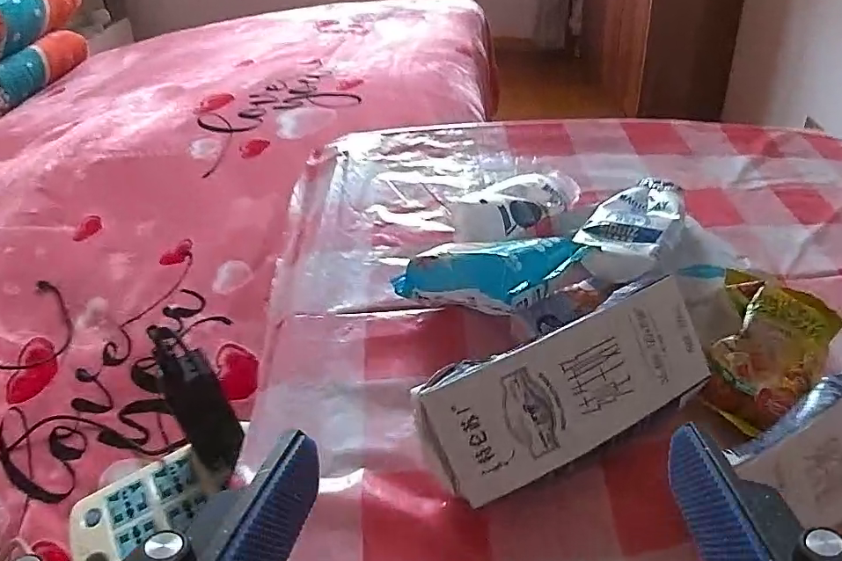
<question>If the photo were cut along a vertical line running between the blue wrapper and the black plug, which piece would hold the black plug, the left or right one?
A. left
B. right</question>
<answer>A</answer>
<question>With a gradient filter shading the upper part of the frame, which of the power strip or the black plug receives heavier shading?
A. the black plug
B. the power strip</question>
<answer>A</answer>
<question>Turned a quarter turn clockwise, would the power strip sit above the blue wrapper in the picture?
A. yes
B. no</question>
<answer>A</answer>
